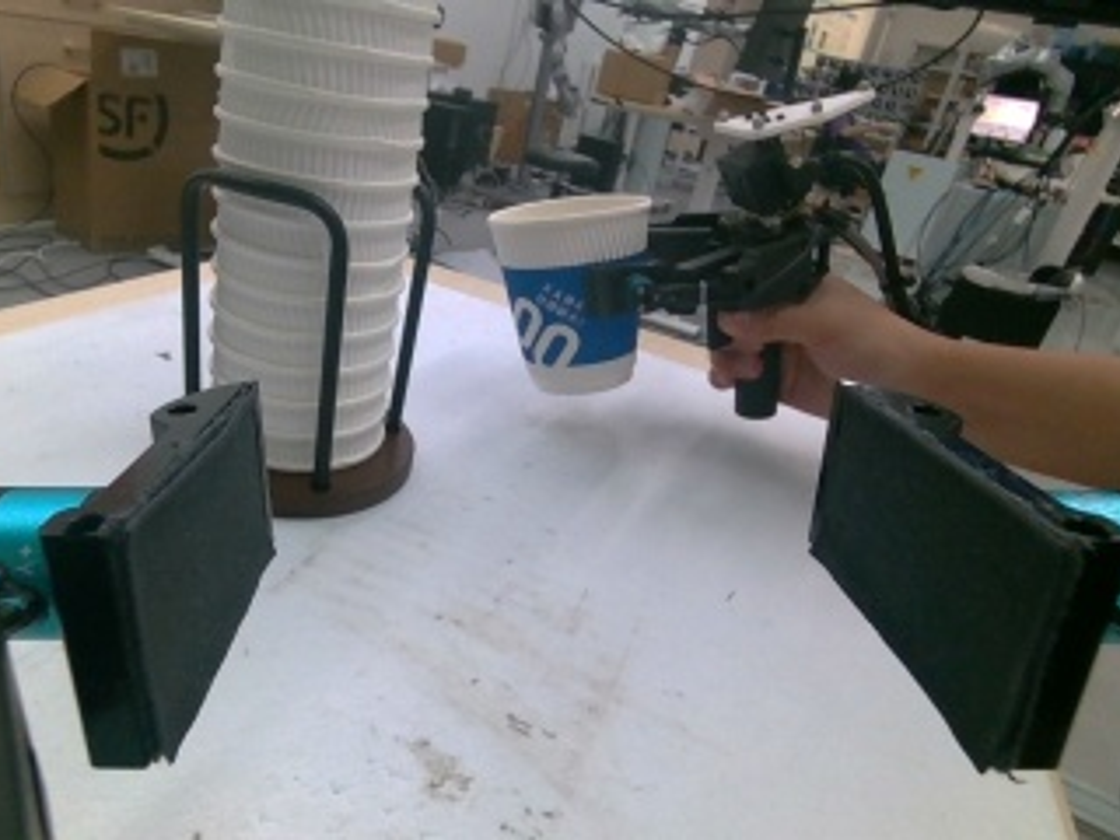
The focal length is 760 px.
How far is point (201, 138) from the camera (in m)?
2.50
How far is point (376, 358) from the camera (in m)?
0.32
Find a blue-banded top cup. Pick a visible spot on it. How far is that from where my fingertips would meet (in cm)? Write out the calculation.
Where the fingertips would meet: at (541, 469), depth ≈ 11.4 cm
Blue-banded top cup: at (565, 236), depth ≈ 36.7 cm
Ahead = object depth − fingertip depth = 36.7 − 11.4 = 25.3 cm
Right of the fingertips ≈ 3.3 cm
Down from the fingertips ≈ -9.6 cm
Total distance = √(ahead² + right² + down²) = √(25.3² + 3.3² + (-9.6)²) = 27.3 cm
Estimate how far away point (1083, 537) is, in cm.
6.3
